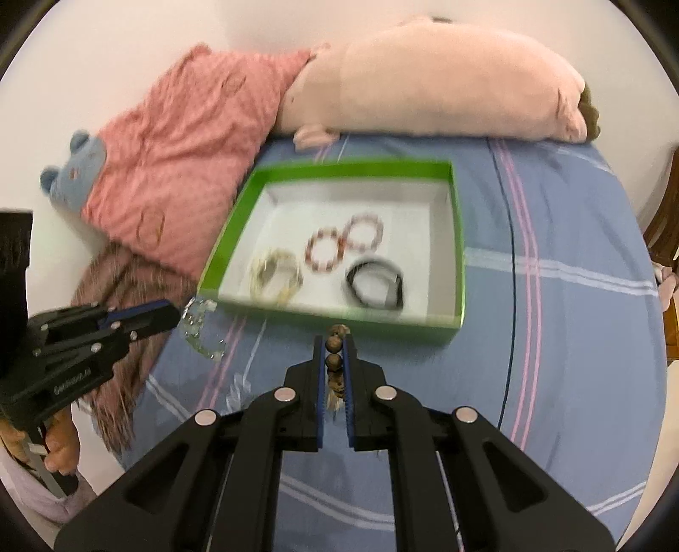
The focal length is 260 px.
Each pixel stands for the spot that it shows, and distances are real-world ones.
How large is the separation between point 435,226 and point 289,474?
343 mm

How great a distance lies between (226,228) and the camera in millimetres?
309

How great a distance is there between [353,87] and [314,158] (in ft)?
0.515

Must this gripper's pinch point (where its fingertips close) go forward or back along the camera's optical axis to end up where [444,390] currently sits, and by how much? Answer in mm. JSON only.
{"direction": "forward", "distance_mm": 100}

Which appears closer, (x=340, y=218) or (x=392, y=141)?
(x=340, y=218)

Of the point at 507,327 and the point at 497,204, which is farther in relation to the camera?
the point at 497,204

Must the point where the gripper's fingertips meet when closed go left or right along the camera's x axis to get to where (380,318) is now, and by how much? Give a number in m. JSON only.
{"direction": "right", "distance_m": 0.036}

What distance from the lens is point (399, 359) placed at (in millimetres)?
256

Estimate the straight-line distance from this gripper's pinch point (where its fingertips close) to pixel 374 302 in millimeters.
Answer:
166

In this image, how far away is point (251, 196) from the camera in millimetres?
350

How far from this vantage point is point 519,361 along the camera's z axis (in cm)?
21.7

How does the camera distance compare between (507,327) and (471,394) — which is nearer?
(471,394)

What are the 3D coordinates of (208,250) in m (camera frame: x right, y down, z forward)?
(-0.193, -0.040, 0.362)

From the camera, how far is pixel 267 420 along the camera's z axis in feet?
0.220

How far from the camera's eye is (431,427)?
0.219 feet

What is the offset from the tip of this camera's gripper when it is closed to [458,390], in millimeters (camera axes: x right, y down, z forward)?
(123, 77, 95)

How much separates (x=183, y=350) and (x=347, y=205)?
1.048ft

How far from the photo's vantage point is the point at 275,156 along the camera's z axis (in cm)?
48.6

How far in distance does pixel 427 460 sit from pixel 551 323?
28.5 centimetres

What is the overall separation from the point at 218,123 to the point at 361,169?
29.9 centimetres

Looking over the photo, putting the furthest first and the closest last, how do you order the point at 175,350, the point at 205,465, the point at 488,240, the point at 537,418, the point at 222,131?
the point at 222,131 → the point at 175,350 → the point at 488,240 → the point at 537,418 → the point at 205,465

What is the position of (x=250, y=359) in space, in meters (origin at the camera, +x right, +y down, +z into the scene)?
(-0.103, 0.099, 0.294)

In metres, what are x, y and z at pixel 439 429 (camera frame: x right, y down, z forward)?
(0.032, 0.047, 0.066)

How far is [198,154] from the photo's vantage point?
0.383 metres

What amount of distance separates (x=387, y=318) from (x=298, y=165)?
24.4 cm

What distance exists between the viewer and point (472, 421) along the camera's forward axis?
0.202 ft

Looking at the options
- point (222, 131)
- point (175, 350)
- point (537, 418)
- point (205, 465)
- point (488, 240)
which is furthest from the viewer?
point (222, 131)
